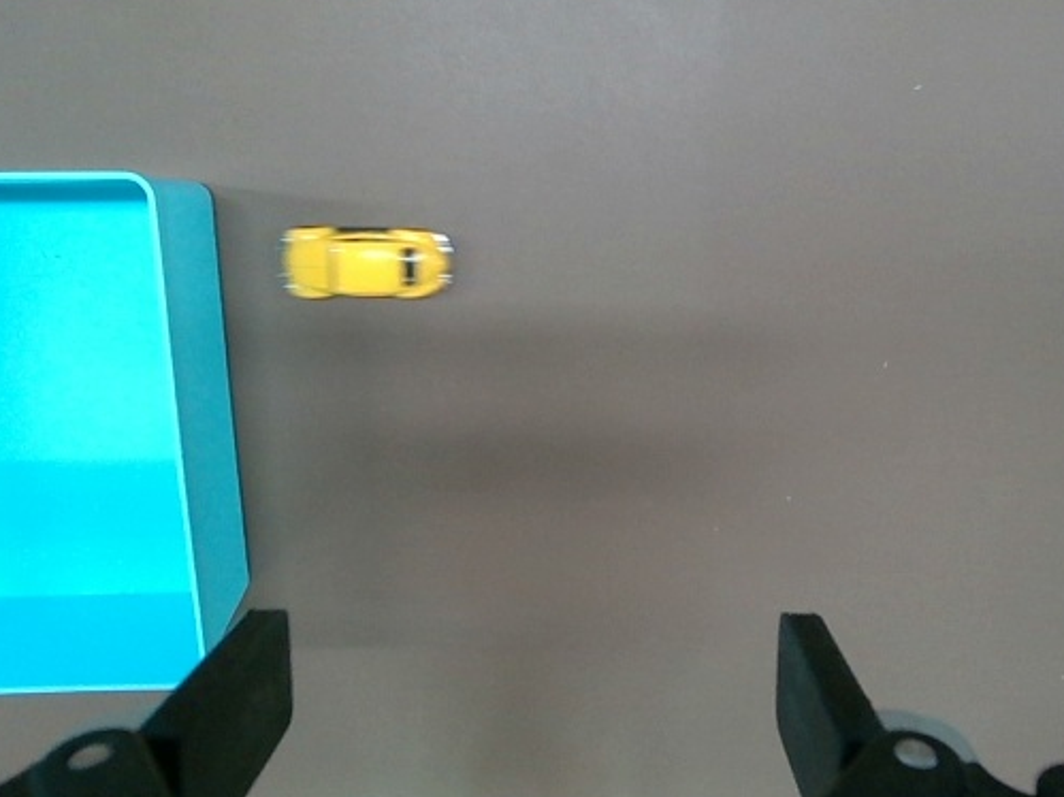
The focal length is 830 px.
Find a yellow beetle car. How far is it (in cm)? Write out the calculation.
Location: (331, 261)
Opposite edges: (284, 262), (453, 262)
Apparent span = 453 - 284 = 169 px
Physical span ≈ 11.1 cm
Distance from the camera = focal length · physical span / apparent span = 830 · 11.1 / 169 = 54.5 cm
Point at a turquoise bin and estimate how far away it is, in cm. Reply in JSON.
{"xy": [75, 555], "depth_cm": 60.5}
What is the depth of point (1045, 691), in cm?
66.9
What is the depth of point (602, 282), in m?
0.575
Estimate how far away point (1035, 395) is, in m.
0.607
